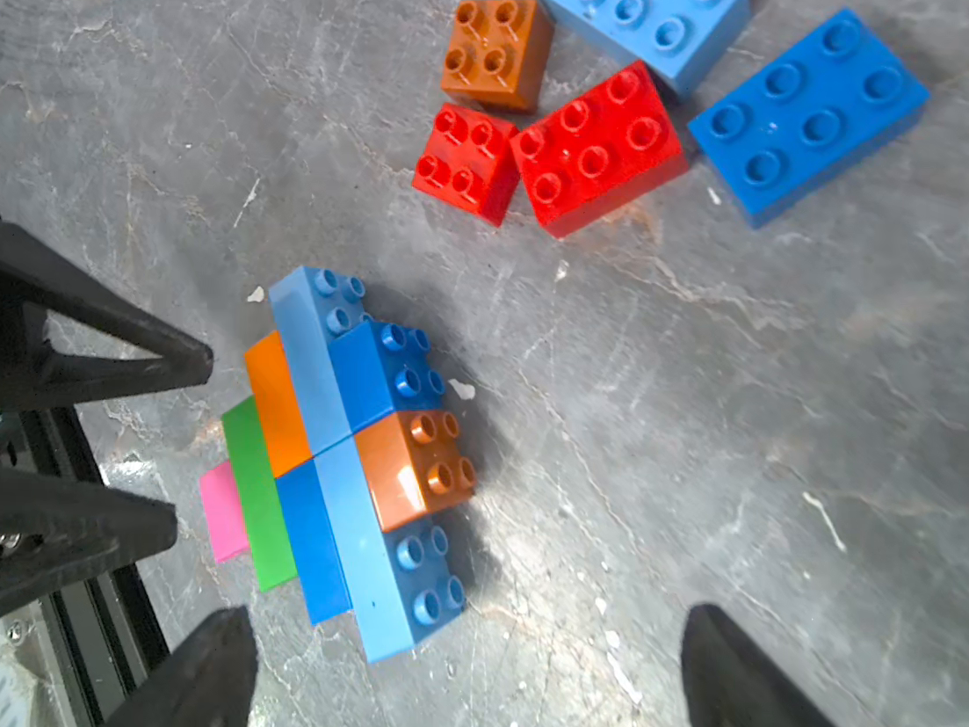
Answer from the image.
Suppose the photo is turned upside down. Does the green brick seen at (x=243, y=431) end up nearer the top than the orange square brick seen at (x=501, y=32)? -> yes
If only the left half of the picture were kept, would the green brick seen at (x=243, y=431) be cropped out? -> no
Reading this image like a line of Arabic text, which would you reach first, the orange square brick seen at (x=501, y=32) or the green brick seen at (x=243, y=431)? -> the orange square brick
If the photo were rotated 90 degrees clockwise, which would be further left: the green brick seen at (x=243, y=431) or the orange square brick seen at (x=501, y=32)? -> the green brick
